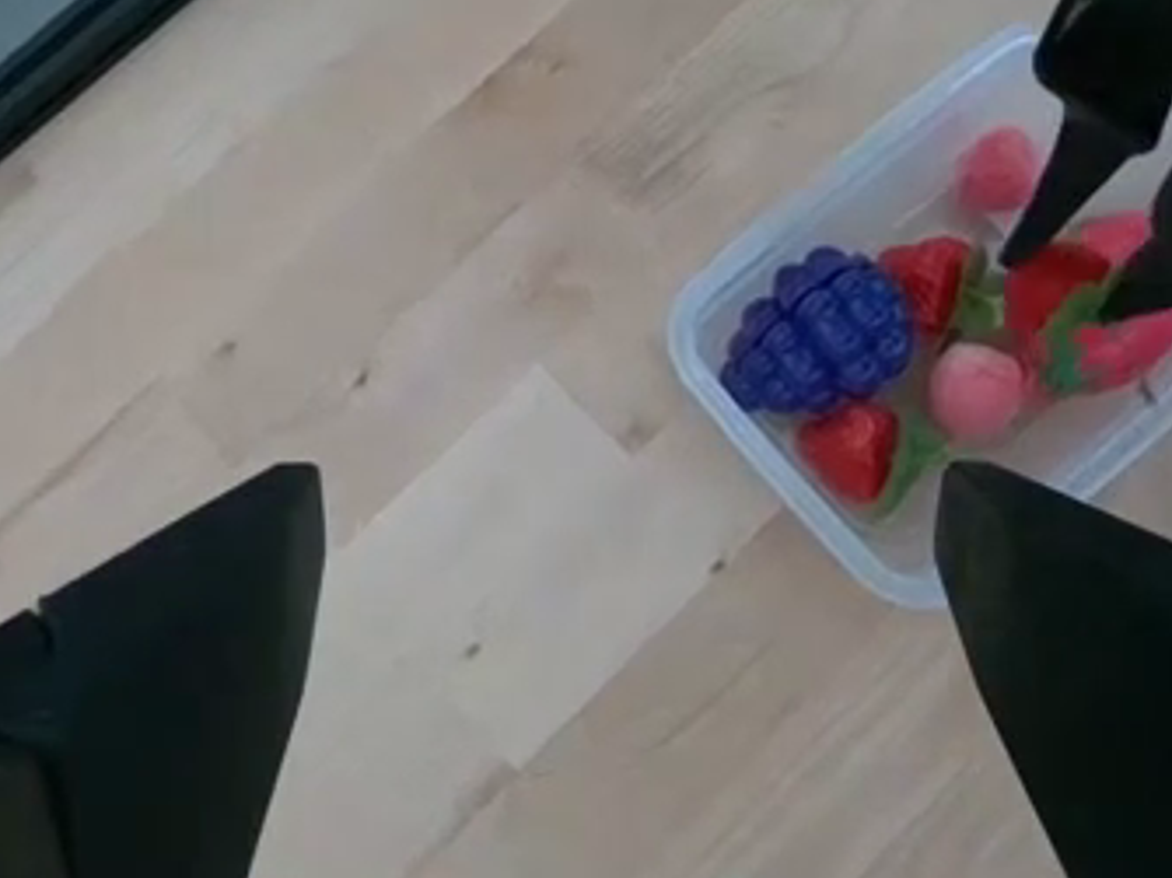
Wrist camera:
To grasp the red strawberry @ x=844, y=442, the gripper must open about 3.0 cm.
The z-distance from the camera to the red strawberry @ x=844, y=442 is 35.6 cm.
